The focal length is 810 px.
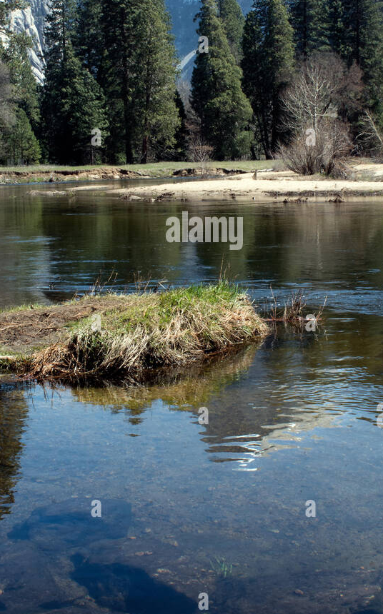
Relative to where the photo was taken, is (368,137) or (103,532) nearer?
(103,532)

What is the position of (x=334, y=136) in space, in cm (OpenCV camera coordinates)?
(903, -1079, 5042)

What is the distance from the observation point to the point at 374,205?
3761 cm

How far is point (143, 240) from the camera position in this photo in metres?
26.0

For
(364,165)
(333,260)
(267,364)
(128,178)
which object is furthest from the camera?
(128,178)

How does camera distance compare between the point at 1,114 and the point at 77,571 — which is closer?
the point at 77,571

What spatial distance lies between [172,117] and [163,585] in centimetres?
7428

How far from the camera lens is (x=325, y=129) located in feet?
166

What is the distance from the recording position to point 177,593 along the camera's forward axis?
546 centimetres

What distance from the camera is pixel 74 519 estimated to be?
659cm

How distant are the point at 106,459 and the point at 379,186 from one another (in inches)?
1591

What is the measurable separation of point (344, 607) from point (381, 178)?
46.3 m

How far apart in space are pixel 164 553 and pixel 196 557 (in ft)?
0.81

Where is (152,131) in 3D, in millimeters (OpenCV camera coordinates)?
(-3762, -16939, 77467)

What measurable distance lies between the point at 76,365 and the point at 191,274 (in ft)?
26.1

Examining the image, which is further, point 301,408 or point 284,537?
point 301,408

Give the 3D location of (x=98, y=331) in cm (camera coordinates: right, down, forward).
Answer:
(-123, 32, 1081)

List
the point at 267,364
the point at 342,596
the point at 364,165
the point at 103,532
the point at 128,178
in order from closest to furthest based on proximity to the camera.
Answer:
1. the point at 342,596
2. the point at 103,532
3. the point at 267,364
4. the point at 364,165
5. the point at 128,178

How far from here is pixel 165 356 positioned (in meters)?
11.2

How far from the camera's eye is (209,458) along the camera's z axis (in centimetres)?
786

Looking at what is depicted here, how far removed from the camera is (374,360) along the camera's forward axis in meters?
11.2

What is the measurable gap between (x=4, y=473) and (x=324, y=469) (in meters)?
2.95

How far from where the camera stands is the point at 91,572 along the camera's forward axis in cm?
574
